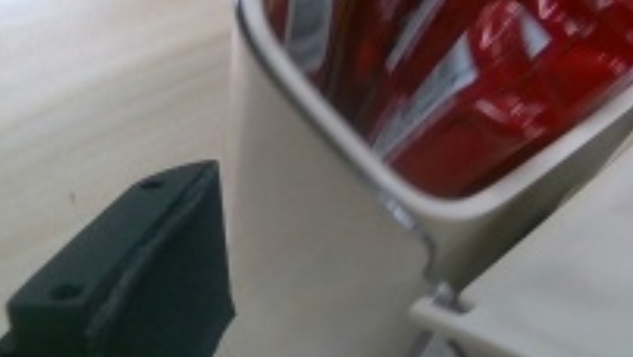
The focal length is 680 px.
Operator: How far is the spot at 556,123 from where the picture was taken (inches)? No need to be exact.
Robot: 5
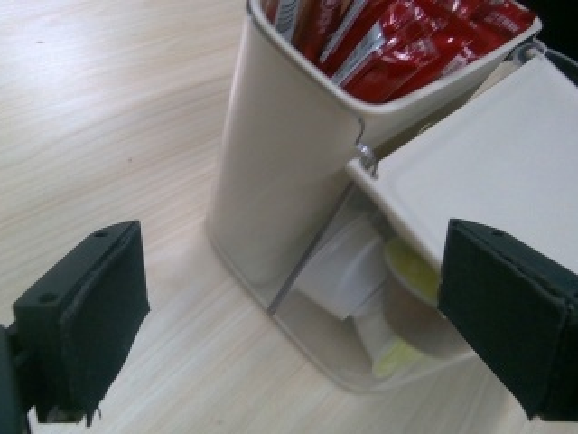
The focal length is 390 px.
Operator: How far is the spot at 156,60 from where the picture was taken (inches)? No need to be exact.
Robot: 12
